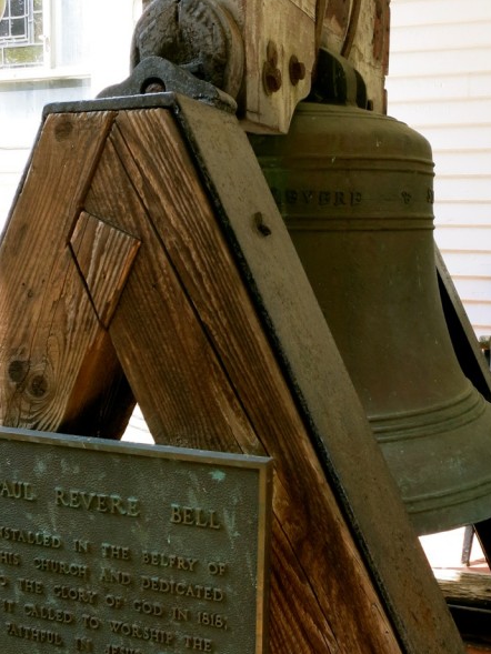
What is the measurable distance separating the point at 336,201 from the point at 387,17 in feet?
2.72

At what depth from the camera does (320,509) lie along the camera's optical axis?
1.02m

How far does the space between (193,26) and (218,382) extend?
19.1 inches

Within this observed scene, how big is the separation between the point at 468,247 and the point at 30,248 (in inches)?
115

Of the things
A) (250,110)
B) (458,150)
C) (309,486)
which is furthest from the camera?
(458,150)

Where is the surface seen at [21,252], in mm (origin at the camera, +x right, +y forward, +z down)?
(-292, 1144, -97)

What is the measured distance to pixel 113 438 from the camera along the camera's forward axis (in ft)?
4.13

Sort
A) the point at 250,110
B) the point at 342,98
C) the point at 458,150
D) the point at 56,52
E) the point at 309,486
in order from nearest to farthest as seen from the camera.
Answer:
the point at 309,486
the point at 250,110
the point at 342,98
the point at 458,150
the point at 56,52

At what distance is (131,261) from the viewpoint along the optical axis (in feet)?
3.54

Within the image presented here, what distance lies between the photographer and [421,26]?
3751mm

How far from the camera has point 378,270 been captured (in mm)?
1435

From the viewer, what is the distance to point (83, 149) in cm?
110

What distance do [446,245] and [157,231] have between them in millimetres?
2903

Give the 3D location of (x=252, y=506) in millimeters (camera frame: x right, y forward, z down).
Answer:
(9, 1020, 213)

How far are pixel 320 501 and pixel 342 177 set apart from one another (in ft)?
1.89

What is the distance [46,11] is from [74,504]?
404 cm

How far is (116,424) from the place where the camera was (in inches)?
49.3

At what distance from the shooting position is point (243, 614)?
1.04 m

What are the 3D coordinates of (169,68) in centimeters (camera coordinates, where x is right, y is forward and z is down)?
(-10, 115, -34)

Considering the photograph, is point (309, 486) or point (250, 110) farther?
point (250, 110)

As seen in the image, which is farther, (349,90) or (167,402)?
(349,90)

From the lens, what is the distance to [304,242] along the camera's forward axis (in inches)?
55.7
